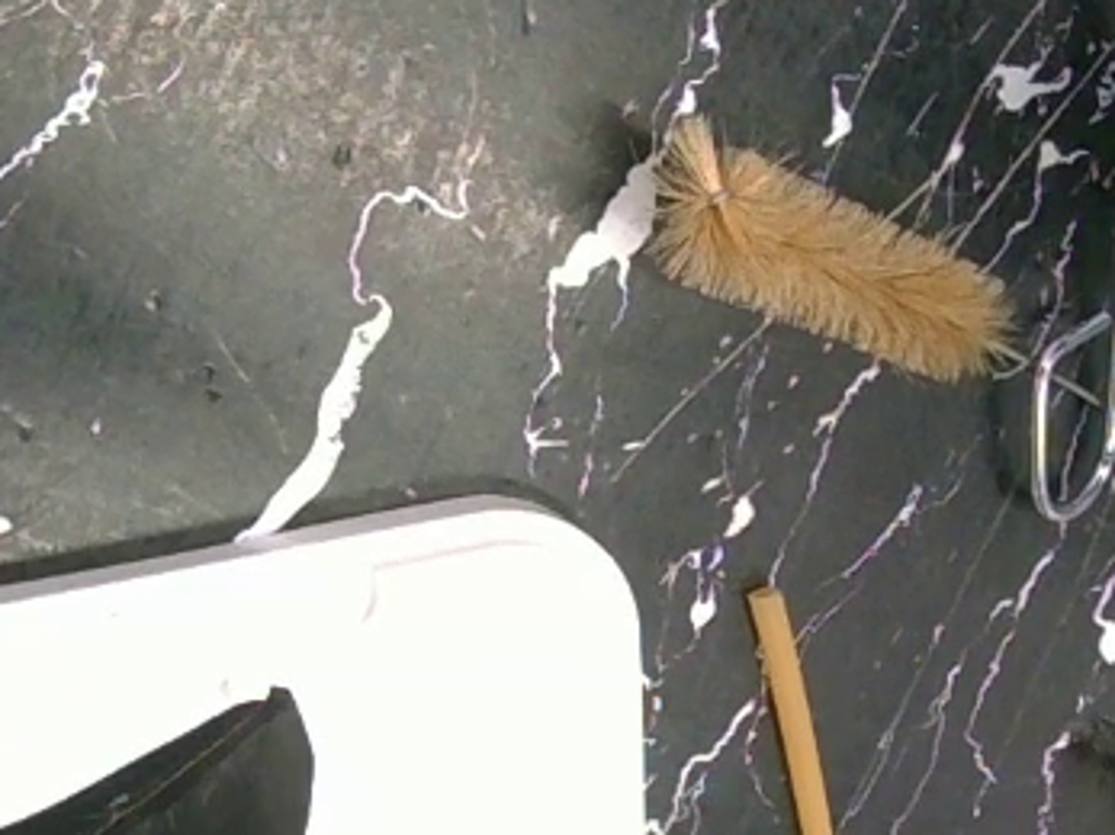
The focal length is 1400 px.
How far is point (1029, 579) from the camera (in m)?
0.348
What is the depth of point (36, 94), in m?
0.207
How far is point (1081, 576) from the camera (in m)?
0.358
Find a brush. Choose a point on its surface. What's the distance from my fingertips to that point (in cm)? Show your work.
Where the fingertips would meet: at (669, 725), depth ≈ 14.9 cm
Brush: at (769, 242), depth ≈ 24.9 cm
Ahead = object depth − fingertip depth = 24.9 − 14.9 = 10.0 cm
Right of the fingertips ≈ 1.6 cm
Down from the fingertips ≈ -7.4 cm
Straight-line distance = √(ahead² + right² + down²) = √(10.0² + 1.6² + (-7.4)²) = 12.5 cm
